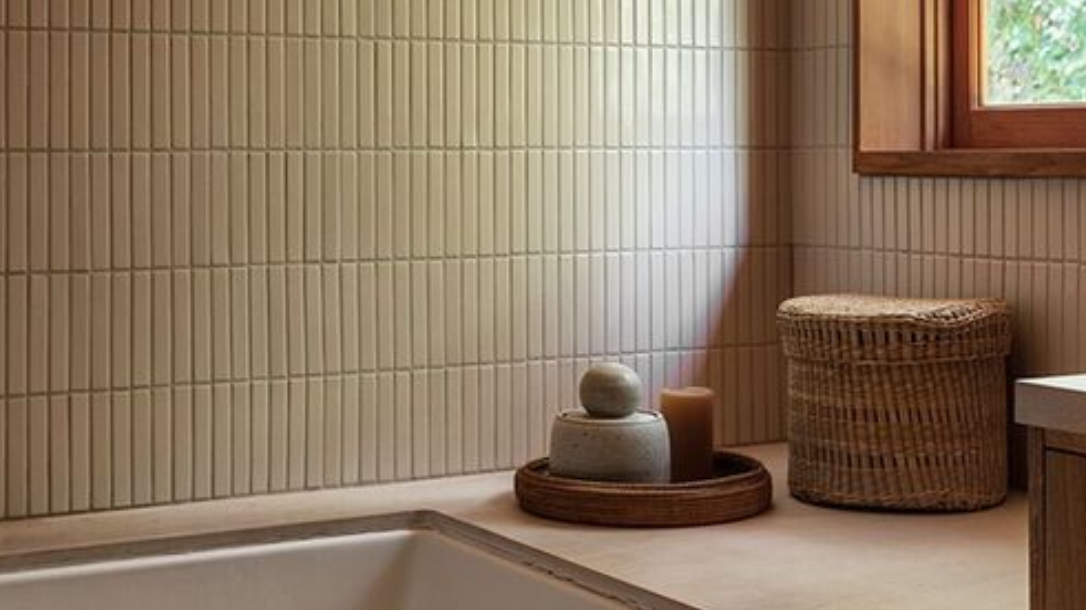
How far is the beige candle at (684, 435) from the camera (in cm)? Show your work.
Edge pixels: (686, 387), (688, 483)
True size ≈ 11.5 cm
Size in the image = sqrt((688 - 686)^2 + (483 - 387)^2) = 96 px
Focal length ≈ 1820 px
Distance = focal length * true size / size in the image = 1820 * 11.5 / 96 = 218.0 cm
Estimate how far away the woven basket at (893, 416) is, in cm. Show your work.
Edge pixels: (785, 403), (1009, 403)
True size ≈ 26.2 cm
Size in the image = 1009 - 785 = 224 px
Distance = focal length * true size / size in the image = 1820 * 26.2 / 224 = 212.9 cm
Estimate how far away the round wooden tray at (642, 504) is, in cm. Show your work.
Edge pixels: (516, 501), (773, 489)
True size ≈ 29.2 cm
Size in the image = sqrt((773 - 516)^2 + (501 - 489)^2) = 257 px
Distance = focal length * true size / size in the image = 1820 * 29.2 / 257 = 206.8 cm
